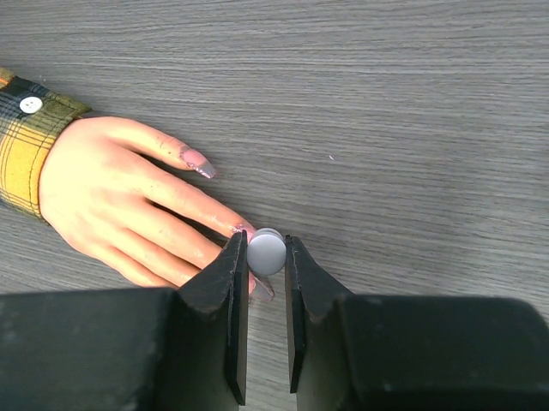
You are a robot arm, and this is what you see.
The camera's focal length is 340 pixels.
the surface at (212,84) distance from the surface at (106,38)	10.5 cm
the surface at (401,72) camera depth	18.4 cm
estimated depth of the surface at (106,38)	25.1 cm
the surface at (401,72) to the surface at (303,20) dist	7.1 cm
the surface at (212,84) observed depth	21.6 cm
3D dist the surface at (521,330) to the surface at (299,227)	14.8 cm
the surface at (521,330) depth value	3.6 cm
